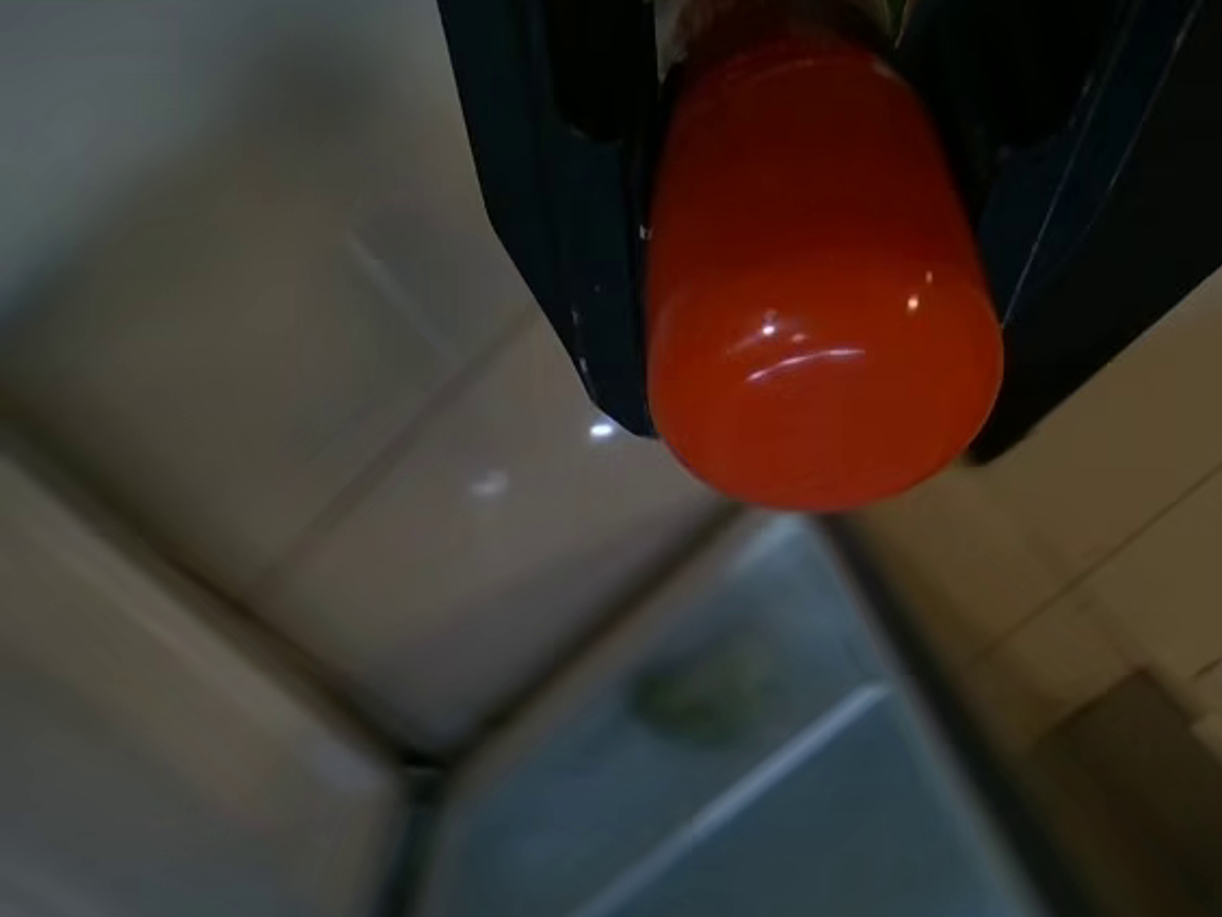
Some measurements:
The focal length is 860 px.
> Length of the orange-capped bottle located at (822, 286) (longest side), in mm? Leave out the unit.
38
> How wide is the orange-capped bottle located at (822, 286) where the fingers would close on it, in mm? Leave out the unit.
25
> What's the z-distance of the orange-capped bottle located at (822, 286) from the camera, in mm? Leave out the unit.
58
